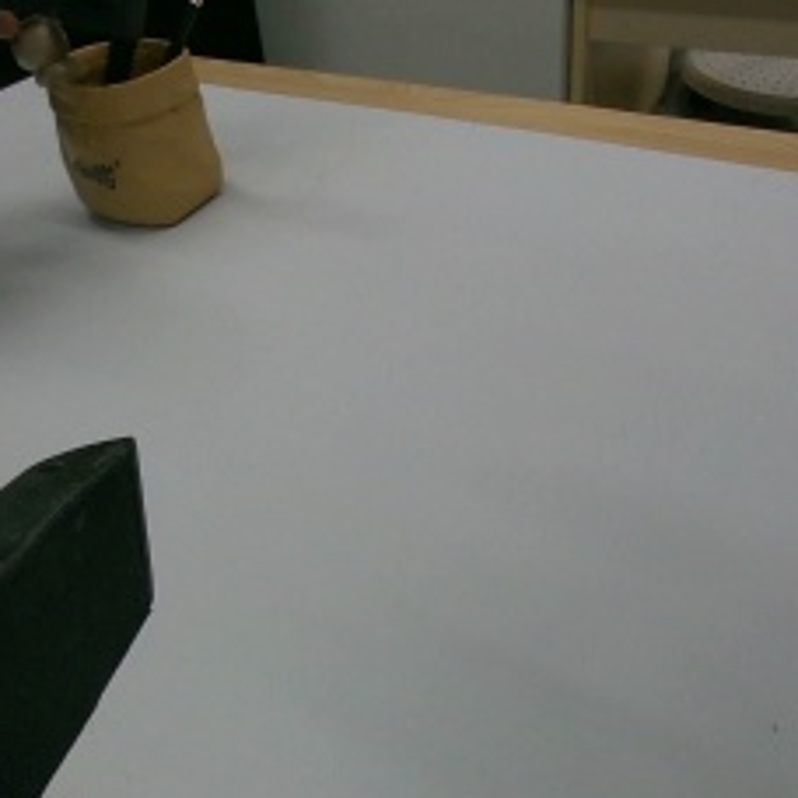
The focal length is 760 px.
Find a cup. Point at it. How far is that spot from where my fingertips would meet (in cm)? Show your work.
Where the fingertips would meet: pixel (478, 463), depth ≈ 11.2 cm
Cup: pixel (138, 148), depth ≈ 38.2 cm
Forward = object depth - fingertip depth = 38.2 - 11.2 = 27.0 cm
Right of the fingertips ≈ -15.0 cm
Down from the fingertips ≈ -14.3 cm
Total distance = sqrt(forward^2 + right^2 + down^2) = sqrt(27.0^2 + (-15.0)^2 + (-14.3)^2) = 34.0 cm
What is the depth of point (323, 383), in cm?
30.4
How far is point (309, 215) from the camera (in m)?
0.41
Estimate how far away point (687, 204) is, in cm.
37.8
